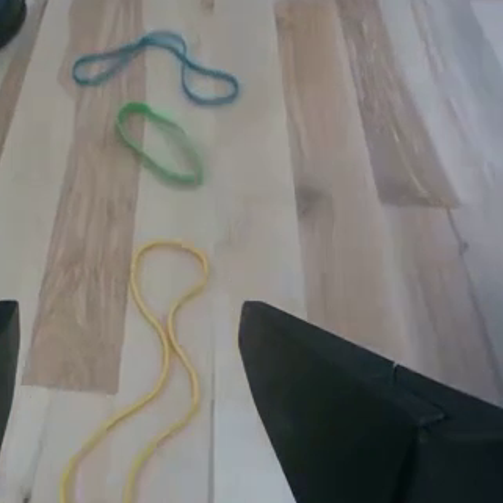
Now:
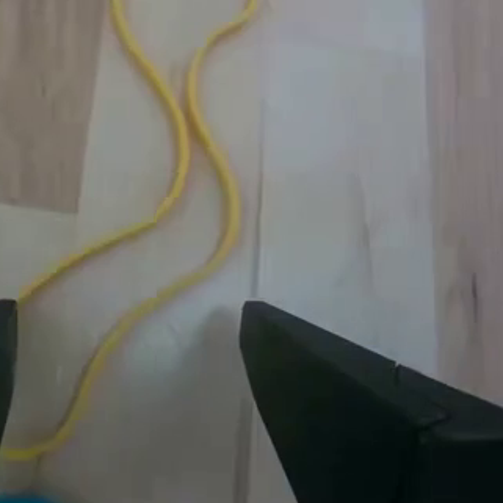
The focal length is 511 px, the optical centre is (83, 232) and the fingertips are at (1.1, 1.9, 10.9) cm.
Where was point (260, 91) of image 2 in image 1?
[209, 324]
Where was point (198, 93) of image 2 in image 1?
[173, 328]
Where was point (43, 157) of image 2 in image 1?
[99, 366]
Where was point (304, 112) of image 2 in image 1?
[234, 333]
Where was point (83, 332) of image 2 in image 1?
[121, 463]
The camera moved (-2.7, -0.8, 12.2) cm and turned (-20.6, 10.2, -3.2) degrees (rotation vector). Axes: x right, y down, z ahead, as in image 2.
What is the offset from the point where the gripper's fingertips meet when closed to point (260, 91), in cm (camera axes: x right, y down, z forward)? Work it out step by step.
In image 1: (209, 324)
Lens distortion: small
Without the rotation = (209, 324) rotated by (20.6, -10.2, 3.2) degrees = (115, 142)
Parallax in x = 115 − 260 = -145 px
Pixels from centre = 115 − 83 = 32 px
Depth = (focal length × move right − pixels from centre × move ahead) ÷ parallax = (511 × (-2.7) − 32 × 12.2) ÷ (-145) = (-1379.7 − 390.4) ÷ (-145) = -1770.1 ÷ (-145) = 12.2 cm
Right of the camera = (x − centre x) × depth ÷ focal length = (260 − 83) × 12.2 ÷ 511 = 4.2 cm
Down from the camera = (y − centre y) × depth ÷ focal length = (91 − 232) × 12.2 ÷ 511 = -3.4 cm
From the fingertips = (right, down, depth) − fingertips = (4.2, -3.4, 12.2) − (1.1, 1.9, 10.9) = (3.1, -5.3, 1.3) cm
Would closing now pinch that exact spot? no
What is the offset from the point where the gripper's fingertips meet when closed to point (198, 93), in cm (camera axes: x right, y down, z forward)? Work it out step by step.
In image 1: (173, 328)
Lens distortion: small
Without the rotation = (173, 328) rotated by (20.6, -10.2, 3.2) degrees = (80, 144)
Parallax in x = 80 − 198 = -118 px
Pixels from centre = 80 − 83 = -3 px
Depth = (focal length × move right − pixels from centre × move ahead) ÷ parallax = (511 × (-2.7) − (-3) × 12.2) ÷ (-118) = (-1379.7 − (-36.6)) ÷ (-118) = -1343.1 ÷ (-118) = 11.4 cm
Right of the camera = (x − centre x) × depth ÷ focal length = (198 − 83) × 11.4 ÷ 511 = 2.6 cm
Down from the camera = (y − centre y) × depth ÷ focal length = (93 − 232) × 11.4 ÷ 511 = -3.1 cm
From the fingertips = (right, down, depth) − fingertips = (2.6, -3.1, 11.4) − (1.1, 1.9, 10.9) = (1.5, -5.0, 0.5) cm
Would closing now pinch that exact spot? no
